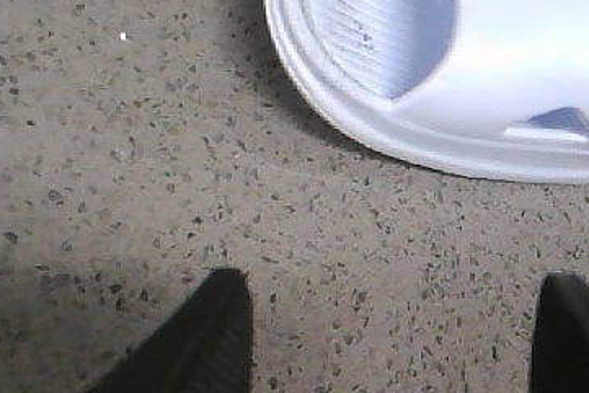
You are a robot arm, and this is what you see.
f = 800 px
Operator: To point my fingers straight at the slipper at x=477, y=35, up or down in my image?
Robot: Aiming the end effector at the slipper at x=477, y=35 requires, in the camera image, a move up.
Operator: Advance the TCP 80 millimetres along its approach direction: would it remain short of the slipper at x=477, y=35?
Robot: yes
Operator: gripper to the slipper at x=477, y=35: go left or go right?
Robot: The side of the gripper that the slipper at x=477, y=35 is on is the right.
